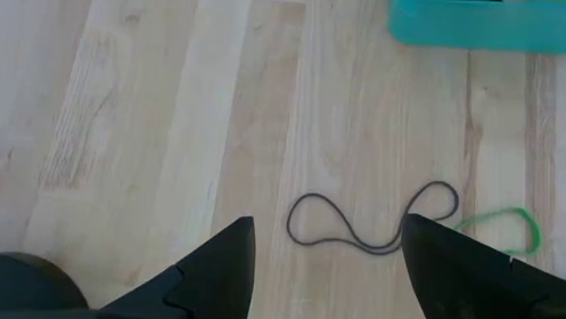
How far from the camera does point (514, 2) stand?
0.778 feet

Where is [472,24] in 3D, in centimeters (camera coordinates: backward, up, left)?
(-26.5, 9.9, -13.8)

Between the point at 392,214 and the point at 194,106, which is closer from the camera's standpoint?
the point at 392,214

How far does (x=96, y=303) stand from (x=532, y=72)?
0.382m

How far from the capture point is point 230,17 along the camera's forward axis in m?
0.317

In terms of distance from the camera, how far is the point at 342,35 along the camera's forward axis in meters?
0.308

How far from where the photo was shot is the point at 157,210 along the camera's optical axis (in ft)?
0.923

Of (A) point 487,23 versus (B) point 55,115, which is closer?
(A) point 487,23

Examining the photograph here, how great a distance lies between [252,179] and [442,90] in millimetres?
168

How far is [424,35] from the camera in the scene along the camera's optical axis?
288 mm

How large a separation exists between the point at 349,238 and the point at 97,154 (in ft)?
0.677

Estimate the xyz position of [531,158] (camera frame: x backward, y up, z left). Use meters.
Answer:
(-0.278, 0.000, -0.192)

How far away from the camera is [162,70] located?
30.8cm

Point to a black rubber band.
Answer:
[374, 248]

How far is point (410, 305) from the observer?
25.8 centimetres

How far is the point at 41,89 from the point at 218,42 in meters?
0.151

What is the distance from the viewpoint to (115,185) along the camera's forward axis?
28.7 centimetres
